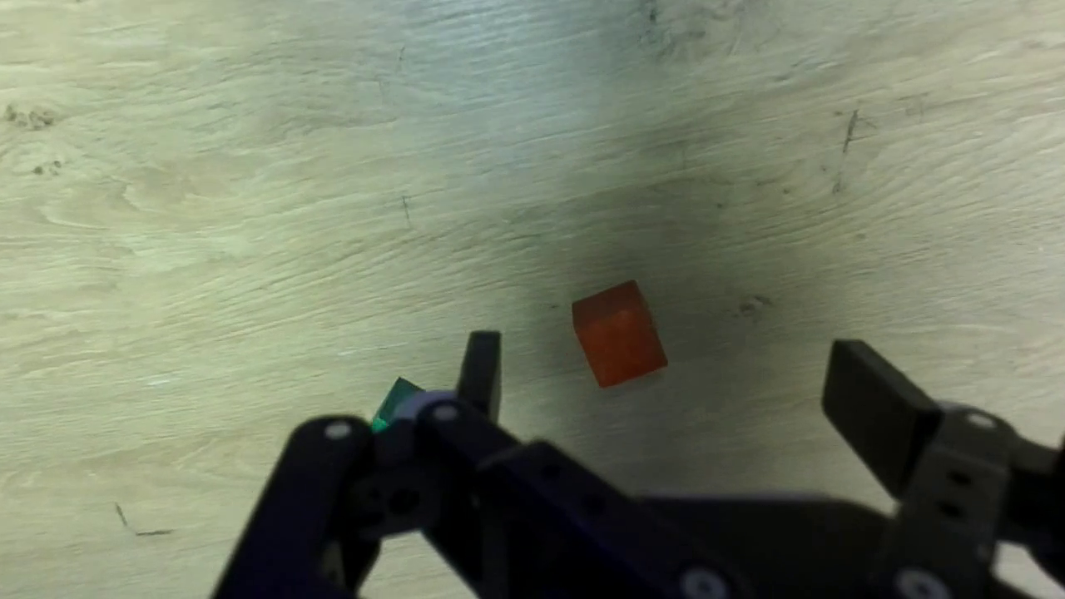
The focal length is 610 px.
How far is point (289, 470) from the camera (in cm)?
9.8
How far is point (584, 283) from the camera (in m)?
0.349
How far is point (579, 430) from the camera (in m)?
0.380
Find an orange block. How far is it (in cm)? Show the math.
Location: (611, 314)
Edges: (601, 292), (634, 378)
Apparent size = √((634 - 601)² + (378 - 292)²) = 92 px
True size ≈ 5.1 cm
Depth = focal length × true size / apparent size = 610 × 5.1 / 92 = 33.8 cm
